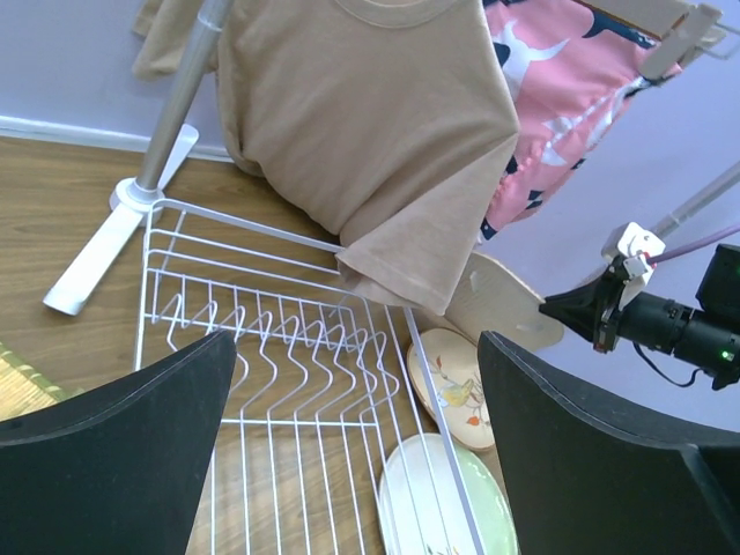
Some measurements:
Q: Question for the scene: gripper goes 17 cm ahead in its facing direction — is the beige cloth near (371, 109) still beyond it? Write 1 for yes and 0 for no.
A: 1
Q: What advance is still needed to bring the fingertips level with the cream plate near (409, 531)? Give it in centimeters.
A: 2.9 cm or so.
Q: Tell me which way, left or right, the TCP should go for the cream plate near (409, 531).
A: The cream plate near (409, 531)? right.
